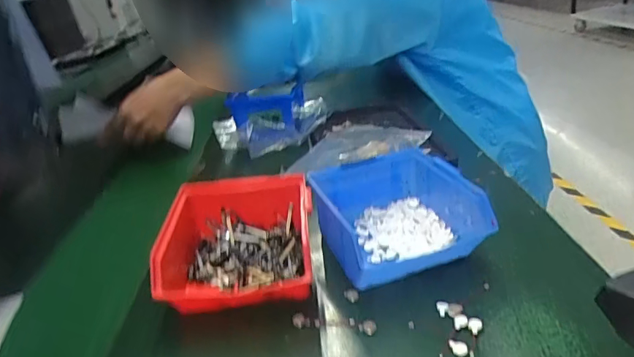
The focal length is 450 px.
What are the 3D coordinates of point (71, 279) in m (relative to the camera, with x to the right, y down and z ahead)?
(-0.495, 0.204, 0.913)

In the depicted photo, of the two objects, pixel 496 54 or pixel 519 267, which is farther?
pixel 496 54

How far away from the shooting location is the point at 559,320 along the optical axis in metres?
0.320

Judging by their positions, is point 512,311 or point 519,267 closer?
point 512,311

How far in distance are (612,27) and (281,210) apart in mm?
2682

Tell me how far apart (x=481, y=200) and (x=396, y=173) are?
0.108 m

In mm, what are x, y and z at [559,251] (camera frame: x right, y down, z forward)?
(208, 62, 389)

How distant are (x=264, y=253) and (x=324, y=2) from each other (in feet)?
1.342

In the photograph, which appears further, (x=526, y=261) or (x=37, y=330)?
(x=37, y=330)

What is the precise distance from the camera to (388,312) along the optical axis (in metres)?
0.350

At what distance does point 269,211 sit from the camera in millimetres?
447

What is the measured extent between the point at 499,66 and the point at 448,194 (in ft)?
1.597

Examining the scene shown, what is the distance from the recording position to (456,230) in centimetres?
41.1

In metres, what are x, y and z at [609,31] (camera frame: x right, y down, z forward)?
(1.544, -0.773, 2.391)

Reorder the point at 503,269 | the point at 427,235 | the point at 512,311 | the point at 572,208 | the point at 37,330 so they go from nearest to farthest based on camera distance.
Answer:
the point at 512,311
the point at 503,269
the point at 427,235
the point at 37,330
the point at 572,208

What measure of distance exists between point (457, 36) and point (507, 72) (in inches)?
4.66

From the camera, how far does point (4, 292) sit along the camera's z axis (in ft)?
2.833

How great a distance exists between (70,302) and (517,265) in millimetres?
883

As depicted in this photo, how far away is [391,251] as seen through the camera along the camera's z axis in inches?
16.19

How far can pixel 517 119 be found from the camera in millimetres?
806

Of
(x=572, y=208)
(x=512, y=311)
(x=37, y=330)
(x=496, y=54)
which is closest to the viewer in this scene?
(x=512, y=311)

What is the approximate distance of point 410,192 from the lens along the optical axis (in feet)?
1.560

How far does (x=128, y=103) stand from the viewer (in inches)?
25.85
